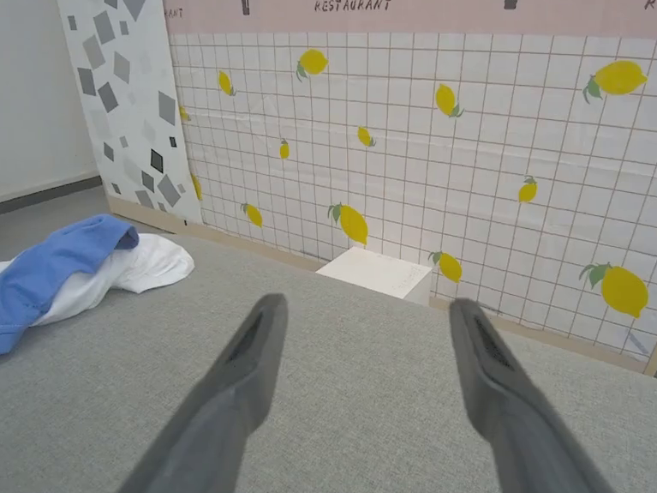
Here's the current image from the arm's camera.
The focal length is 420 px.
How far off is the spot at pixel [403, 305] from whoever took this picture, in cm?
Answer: 45.5 cm.
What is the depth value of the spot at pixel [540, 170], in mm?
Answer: 763 mm.
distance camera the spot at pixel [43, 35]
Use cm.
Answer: 175.5 cm.
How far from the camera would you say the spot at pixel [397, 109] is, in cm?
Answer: 88.7 cm.
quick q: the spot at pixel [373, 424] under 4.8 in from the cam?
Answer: No.
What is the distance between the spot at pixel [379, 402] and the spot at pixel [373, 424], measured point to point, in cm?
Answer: 2.2 cm.
